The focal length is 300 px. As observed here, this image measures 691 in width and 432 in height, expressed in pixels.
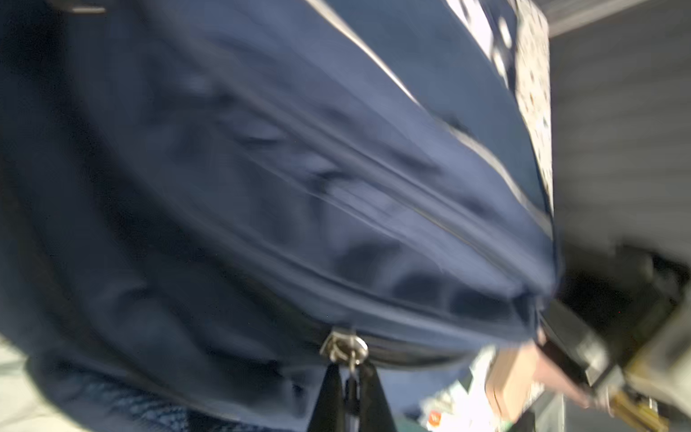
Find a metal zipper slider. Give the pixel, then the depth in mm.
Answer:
[345, 348], 90 mm

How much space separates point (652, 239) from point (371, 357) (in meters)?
0.733

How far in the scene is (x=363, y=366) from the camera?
3.42 inches

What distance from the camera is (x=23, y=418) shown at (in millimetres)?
150

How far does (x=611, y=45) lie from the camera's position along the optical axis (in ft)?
1.981

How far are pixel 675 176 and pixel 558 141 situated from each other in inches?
8.05

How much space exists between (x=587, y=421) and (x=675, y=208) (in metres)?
0.468

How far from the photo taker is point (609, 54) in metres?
0.608

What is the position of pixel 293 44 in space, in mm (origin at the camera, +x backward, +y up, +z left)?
(-85, 45, 15)

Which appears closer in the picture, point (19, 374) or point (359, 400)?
point (359, 400)

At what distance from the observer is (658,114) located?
21.88 inches

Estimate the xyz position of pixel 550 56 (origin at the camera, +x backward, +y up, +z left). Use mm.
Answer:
(-690, 349, -479)

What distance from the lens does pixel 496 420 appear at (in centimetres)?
46.3

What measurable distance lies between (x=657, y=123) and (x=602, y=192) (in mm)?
144

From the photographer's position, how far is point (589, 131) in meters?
0.638

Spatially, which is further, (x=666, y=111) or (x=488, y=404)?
(x=666, y=111)

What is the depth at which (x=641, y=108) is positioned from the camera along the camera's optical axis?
22.61 inches
